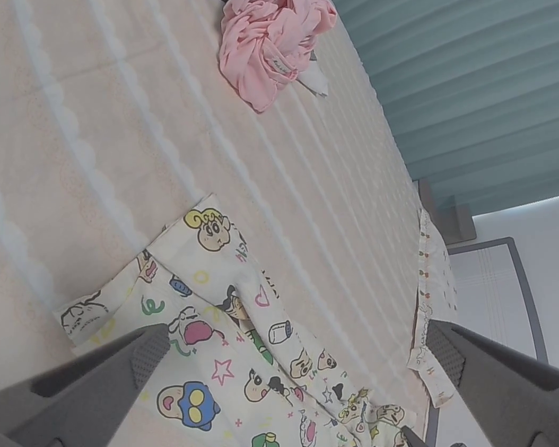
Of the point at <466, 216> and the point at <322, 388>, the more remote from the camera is the point at <466, 216>.
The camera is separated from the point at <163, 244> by 20.7 cm.
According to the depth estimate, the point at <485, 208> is 154.4 cm from the camera.
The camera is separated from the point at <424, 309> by 81.6 cm.
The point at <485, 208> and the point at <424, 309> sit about 120.6 cm from each other.
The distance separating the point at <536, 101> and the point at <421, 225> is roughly 98.8 cm.
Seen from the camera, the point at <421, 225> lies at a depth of 112.3 cm.
